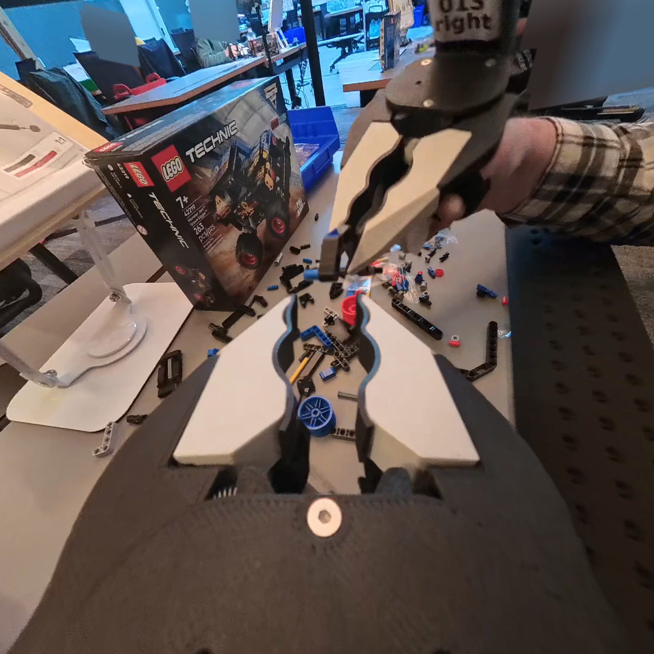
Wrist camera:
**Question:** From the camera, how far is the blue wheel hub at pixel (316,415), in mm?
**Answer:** ~238 mm

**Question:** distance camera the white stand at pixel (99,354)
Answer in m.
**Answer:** ~0.338 m

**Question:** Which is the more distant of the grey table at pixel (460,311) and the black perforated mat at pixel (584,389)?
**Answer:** The grey table

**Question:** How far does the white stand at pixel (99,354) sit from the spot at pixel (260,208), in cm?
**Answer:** ~27.2 cm

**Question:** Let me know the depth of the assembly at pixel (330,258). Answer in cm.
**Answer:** ~12.8 cm

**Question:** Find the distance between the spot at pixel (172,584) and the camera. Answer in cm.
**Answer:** ~4.2 cm

